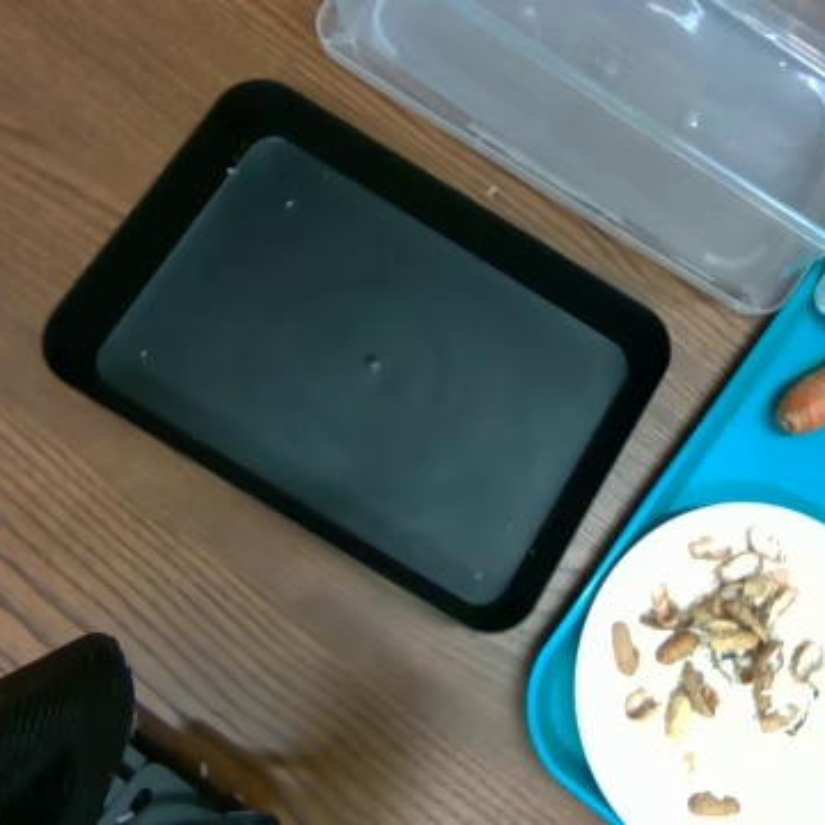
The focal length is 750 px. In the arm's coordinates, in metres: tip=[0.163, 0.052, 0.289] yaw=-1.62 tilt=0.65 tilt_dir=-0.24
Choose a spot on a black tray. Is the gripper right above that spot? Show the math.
Black tray: pixel (315, 319)
Where the gripper would land: (400, 582)
Gap right in the picture ~ -0.050 m
Gap up in the picture ~ 0.138 m
Picture right, in the arm's axes = (cos(yaw), sin(yaw)) = (cos(-1.62), sin(-1.62)) = (-0.049, -0.999)
Picture up, in the arm's axes = (-sin(yaw), cos(yaw)) = (0.999, -0.049)
Move = gap right * picture right + gap up * picture up = -0.050 * (-0.049, -0.999) + 0.138 * (0.999, -0.049) = (0.140, 0.043) m
New position = tip + move = (0.163, 0.052) + (0.140, 0.043) = (0.303, 0.095) m
Length of the move = sqrt(0.140**2 + 0.043**2) = 0.146 m
Lined up (within 0.02 m)? 0.146 >= 0.02, so no
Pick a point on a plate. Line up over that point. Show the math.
Plate: pixel (773, 768)
Where the gripper would land: (400, 582)
Gap right in the picture ~ 0.194 m
Gap up in the picture ~ -0.095 m
Picture right, in the arm's axes = (cos(yaw), sin(yaw)) = (cos(-1.62), sin(-1.62)) = (-0.049, -0.999)
Picture up, in the arm's axes = (-sin(yaw), cos(yaw)) = (0.999, -0.049)
Move = gap right * picture right + gap up * picture up = 0.194 * (-0.049, -0.999) + (-0.095) * (0.999, -0.049) = (-0.104, -0.189) m
New position = tip + move = (0.163, 0.052) + (-0.104, -0.189) = (0.059, -0.137) m
Length of the move = sqrt((-0.104)**2 + (-0.189)**2) = 0.216 m
Lined up already (within 0.02 m)? 0.216 >= 0.02, so no
